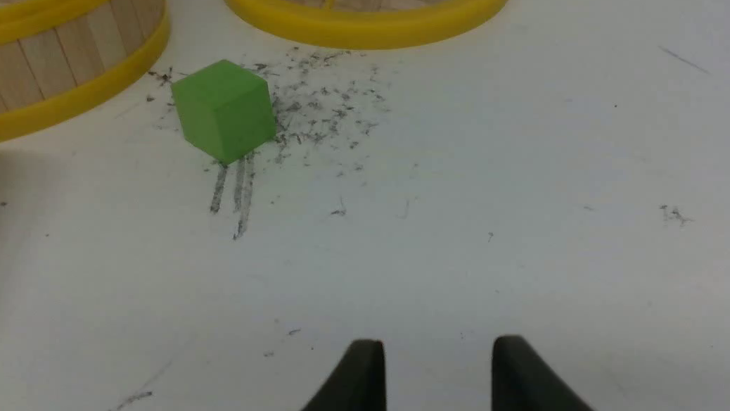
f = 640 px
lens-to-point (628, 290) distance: 241 mm
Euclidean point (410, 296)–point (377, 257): 24 mm
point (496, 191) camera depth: 284 mm
